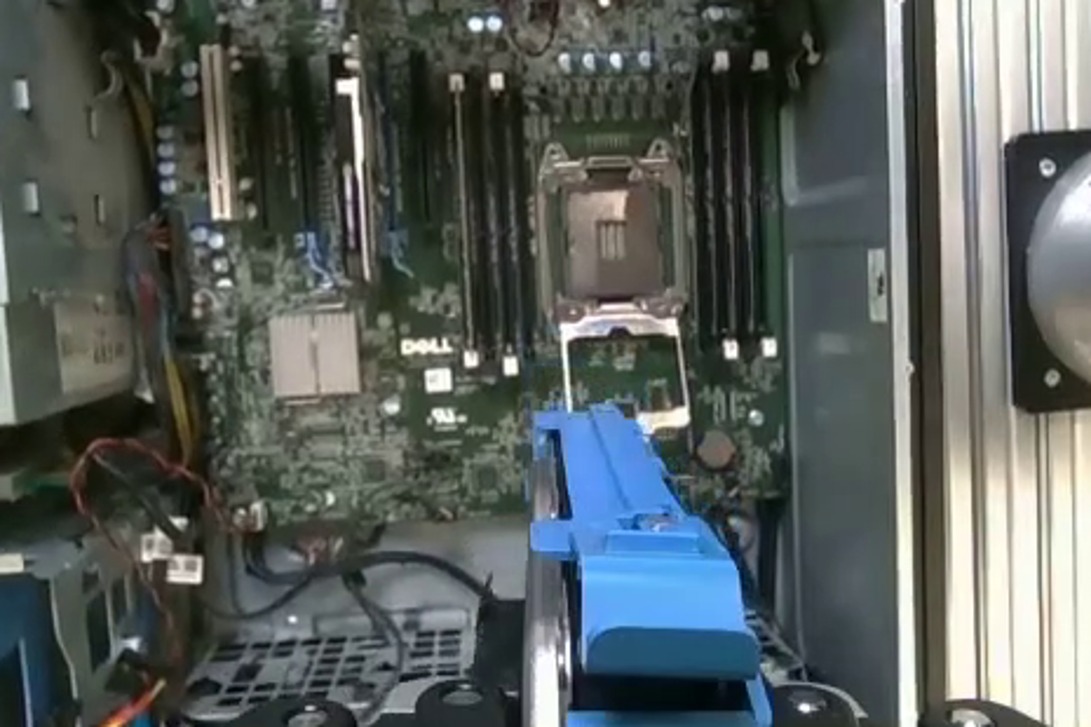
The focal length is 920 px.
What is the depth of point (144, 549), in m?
0.427
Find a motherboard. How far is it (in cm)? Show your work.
Location: (470, 191)
Edge pixels: (175, 242), (779, 205)
Apparent size = √((779 - 175)² + (242 - 205)²) = 605 px
Physical size ≈ 31.3 cm
Depth = focal length · physical size / apparent size = 920 · 31.3 / 605 = 47.6 cm
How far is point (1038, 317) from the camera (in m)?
0.518
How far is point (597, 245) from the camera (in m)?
0.481
